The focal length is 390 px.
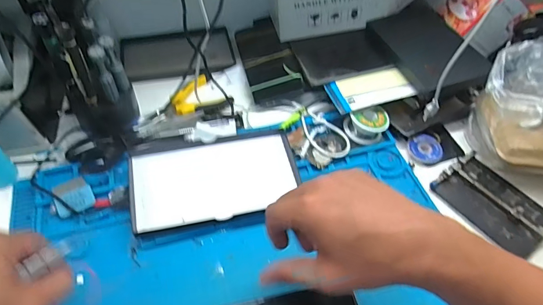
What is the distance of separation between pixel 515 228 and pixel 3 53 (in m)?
0.651

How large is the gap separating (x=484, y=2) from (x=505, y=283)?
48.9 cm

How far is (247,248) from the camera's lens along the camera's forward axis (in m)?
0.426

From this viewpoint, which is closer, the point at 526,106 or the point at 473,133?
the point at 526,106

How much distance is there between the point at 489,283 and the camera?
10.51 inches

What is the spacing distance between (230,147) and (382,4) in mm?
326

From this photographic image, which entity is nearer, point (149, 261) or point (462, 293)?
point (462, 293)

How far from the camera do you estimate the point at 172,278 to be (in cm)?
40.8

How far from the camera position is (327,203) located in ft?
0.962

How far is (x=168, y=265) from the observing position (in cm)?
41.6

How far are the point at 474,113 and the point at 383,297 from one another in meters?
0.289

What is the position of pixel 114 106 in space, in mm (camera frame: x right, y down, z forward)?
(-195, -57, 485)

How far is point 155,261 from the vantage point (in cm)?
41.7

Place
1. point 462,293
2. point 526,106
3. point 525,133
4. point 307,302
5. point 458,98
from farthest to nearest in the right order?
point 458,98
point 525,133
point 526,106
point 307,302
point 462,293

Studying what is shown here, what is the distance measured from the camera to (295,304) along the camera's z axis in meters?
0.386

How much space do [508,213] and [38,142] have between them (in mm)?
580

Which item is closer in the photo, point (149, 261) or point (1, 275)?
point (1, 275)

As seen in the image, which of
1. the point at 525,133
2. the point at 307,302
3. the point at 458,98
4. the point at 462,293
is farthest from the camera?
the point at 458,98

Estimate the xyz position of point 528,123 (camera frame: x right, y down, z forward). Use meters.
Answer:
(0.325, -0.036, 0.492)

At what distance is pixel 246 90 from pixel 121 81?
18.3 centimetres

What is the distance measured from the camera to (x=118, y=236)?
0.427 meters

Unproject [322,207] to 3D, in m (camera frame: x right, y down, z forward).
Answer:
(0.038, 0.042, 0.292)

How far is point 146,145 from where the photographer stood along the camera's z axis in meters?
0.499
